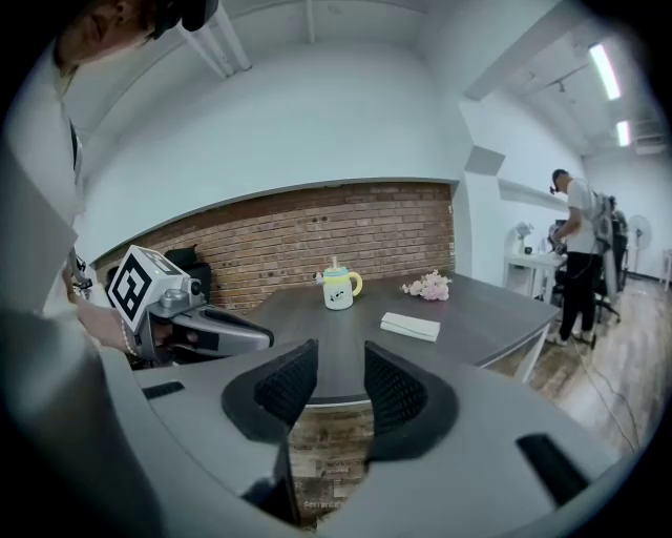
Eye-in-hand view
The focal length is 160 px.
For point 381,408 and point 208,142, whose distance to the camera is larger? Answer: point 208,142
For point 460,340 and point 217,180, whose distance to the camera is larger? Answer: point 217,180
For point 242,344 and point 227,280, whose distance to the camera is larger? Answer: point 227,280
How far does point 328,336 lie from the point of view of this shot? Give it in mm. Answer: approximately 451 mm
